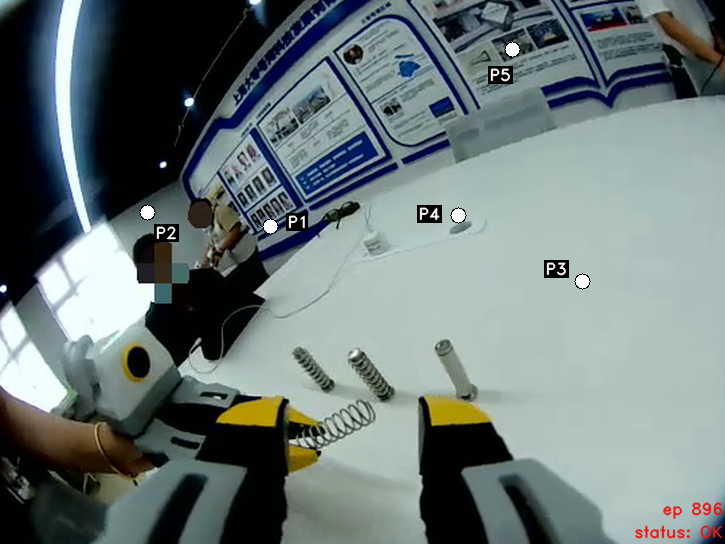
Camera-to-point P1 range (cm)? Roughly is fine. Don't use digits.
three hundred sixty-one centimetres
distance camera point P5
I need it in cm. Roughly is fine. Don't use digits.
one hundred twenty-five centimetres
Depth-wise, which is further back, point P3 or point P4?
point P4
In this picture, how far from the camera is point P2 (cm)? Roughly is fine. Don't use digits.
three hundred sixty-seven centimetres
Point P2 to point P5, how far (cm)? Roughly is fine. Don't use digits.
five hundred twenty-six centimetres
